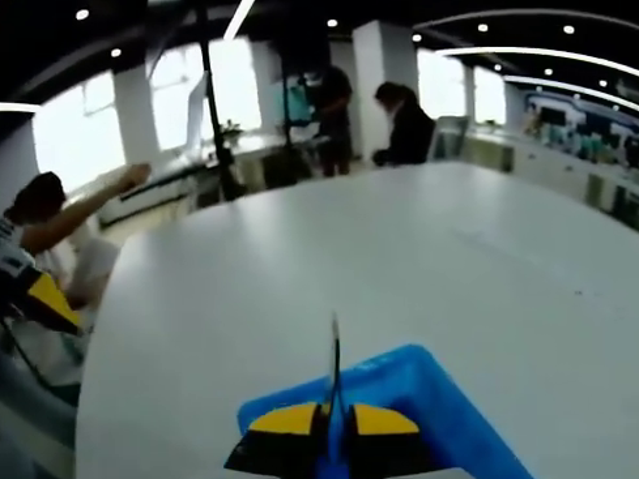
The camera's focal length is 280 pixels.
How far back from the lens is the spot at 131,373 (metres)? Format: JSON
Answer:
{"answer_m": 0.210}
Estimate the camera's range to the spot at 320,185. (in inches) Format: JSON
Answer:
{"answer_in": 29.0}
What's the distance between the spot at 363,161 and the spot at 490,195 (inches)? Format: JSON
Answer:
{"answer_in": 143.1}
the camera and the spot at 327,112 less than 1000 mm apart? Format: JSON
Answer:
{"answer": false}
